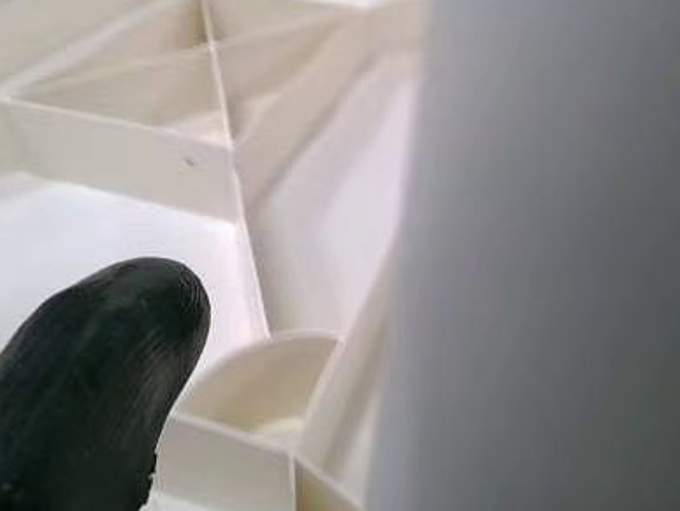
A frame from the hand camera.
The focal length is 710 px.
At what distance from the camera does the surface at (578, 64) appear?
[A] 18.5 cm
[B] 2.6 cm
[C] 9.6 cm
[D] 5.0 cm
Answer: [D]
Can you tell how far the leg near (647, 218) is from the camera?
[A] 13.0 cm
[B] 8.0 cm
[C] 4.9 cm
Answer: [C]
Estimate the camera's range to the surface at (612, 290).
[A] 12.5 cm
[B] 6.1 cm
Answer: [B]
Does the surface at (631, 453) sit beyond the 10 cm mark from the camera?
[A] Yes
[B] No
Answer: [B]
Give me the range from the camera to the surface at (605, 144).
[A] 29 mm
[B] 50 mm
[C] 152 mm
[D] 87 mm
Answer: [B]
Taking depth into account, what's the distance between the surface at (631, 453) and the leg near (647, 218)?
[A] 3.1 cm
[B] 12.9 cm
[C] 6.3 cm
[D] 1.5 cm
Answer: [A]
